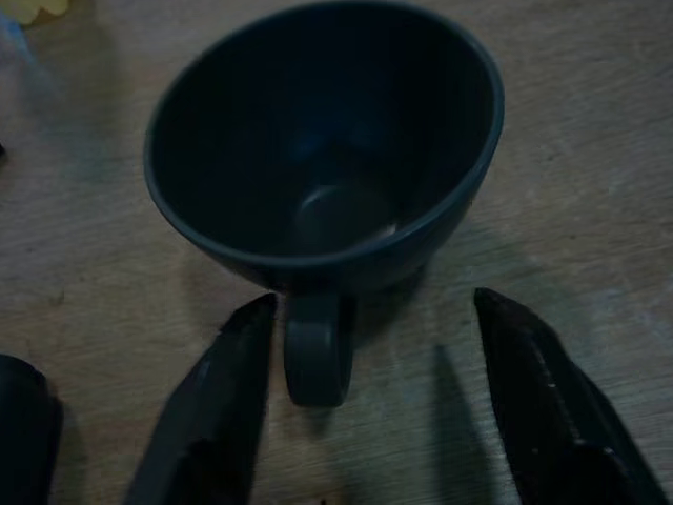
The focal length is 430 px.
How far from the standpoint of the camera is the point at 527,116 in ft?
0.61

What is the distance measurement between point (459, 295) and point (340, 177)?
0.06 metres

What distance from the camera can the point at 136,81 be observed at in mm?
255

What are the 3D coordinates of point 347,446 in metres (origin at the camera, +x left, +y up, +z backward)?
(0.000, -0.060, -0.133)

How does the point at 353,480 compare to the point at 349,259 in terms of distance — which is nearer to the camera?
the point at 349,259

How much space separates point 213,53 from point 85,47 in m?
0.22

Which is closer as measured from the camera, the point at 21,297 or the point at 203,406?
the point at 203,406

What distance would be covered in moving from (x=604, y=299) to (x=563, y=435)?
0.303 ft

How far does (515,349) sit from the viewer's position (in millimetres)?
82

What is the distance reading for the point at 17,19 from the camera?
298 millimetres

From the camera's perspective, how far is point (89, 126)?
24.1 cm

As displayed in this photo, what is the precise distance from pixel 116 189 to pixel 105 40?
14.0cm

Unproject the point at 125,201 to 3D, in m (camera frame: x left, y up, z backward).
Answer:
(0.106, 0.024, -0.205)

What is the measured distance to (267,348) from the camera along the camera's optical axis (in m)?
0.10

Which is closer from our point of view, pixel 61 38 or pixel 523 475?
pixel 523 475

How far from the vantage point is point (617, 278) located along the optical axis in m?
0.14

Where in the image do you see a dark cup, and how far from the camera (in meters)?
[321,138], 0.158 meters

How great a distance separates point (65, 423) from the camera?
0.15 metres
